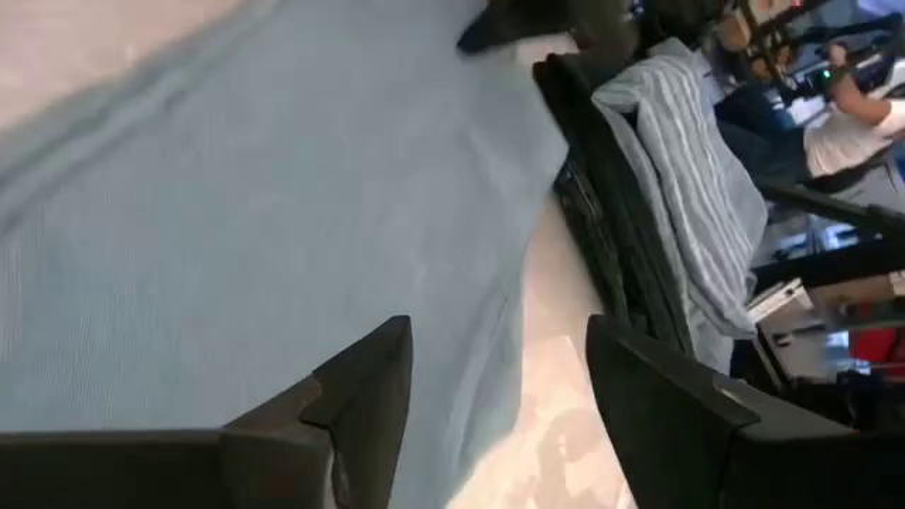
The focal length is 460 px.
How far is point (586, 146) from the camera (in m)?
0.39
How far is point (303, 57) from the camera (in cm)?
27.6
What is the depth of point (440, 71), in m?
0.35
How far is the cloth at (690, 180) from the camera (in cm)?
44.9
